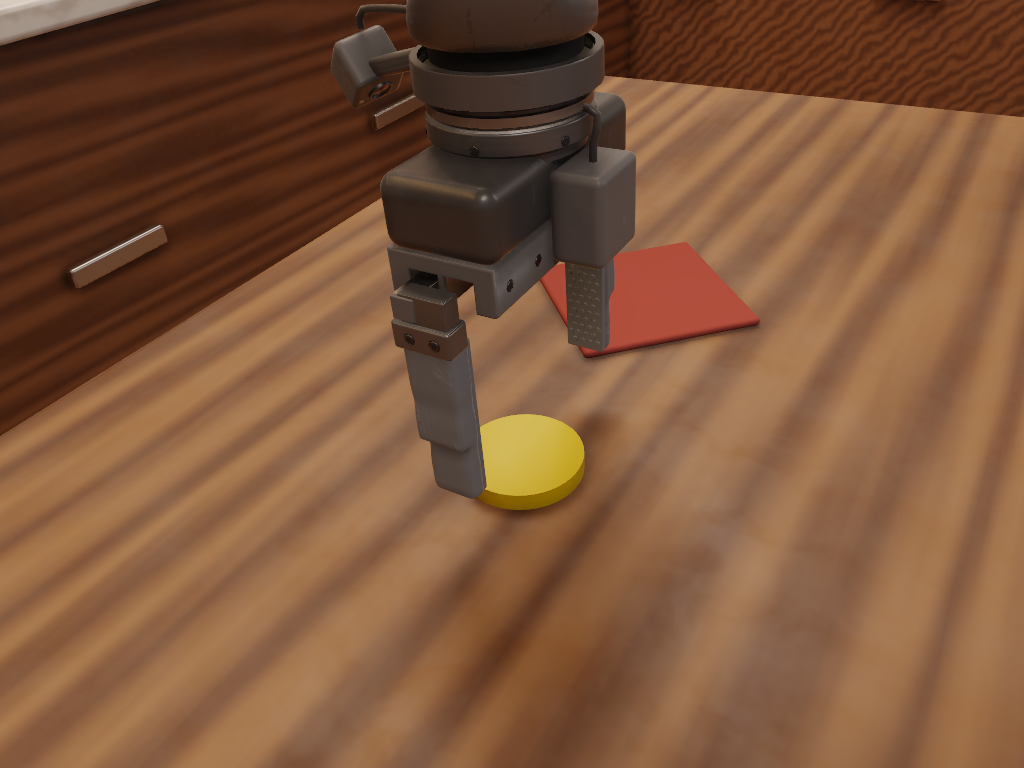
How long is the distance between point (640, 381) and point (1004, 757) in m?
0.241

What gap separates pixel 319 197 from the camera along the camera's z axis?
5.073 ft

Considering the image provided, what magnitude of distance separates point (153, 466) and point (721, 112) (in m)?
0.615

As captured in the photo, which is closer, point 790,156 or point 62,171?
point 790,156

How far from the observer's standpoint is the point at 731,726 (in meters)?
0.296

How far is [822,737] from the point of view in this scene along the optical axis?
0.290 meters

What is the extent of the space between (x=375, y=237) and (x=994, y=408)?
0.422m

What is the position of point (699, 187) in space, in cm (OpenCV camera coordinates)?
(14.9, -15.6, 66.8)

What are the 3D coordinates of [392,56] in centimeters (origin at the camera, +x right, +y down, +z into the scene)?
(-4.8, -13.3, 34.1)

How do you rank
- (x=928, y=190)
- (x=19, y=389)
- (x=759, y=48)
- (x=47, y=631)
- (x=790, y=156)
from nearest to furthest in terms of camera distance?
1. (x=47, y=631)
2. (x=928, y=190)
3. (x=790, y=156)
4. (x=19, y=389)
5. (x=759, y=48)

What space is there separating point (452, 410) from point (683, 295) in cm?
25.5

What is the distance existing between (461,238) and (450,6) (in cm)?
7.2

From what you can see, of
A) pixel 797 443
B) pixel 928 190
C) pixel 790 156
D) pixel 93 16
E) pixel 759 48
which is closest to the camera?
pixel 797 443

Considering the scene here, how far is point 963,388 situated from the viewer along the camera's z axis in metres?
0.441

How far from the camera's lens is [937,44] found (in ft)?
6.915

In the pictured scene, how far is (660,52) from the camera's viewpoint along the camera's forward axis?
2.479m

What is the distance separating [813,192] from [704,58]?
1.969 metres

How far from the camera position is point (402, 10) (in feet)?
1.082

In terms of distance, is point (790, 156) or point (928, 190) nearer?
point (928, 190)

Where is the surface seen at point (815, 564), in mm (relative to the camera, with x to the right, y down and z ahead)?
(127, 75, 352)

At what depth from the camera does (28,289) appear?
111.6cm

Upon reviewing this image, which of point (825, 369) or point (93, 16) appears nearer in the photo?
point (825, 369)

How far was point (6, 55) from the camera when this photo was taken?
3.341 feet
